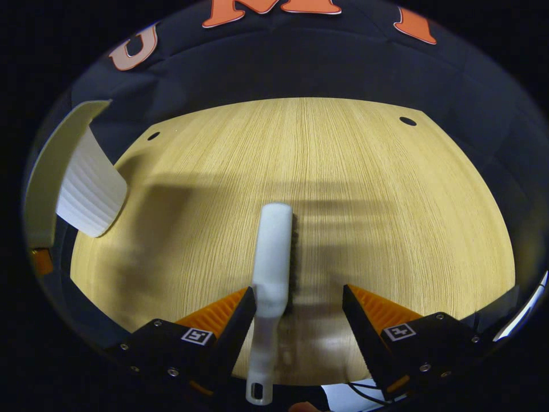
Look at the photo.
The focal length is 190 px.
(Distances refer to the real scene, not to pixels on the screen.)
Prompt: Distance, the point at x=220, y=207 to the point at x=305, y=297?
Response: 0.18 metres

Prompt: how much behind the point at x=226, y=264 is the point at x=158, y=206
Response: 0.07 metres

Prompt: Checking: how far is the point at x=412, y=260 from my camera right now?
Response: 0.17 metres

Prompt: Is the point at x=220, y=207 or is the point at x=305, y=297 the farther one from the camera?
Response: the point at x=220, y=207

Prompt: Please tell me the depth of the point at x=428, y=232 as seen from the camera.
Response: 0.18 metres

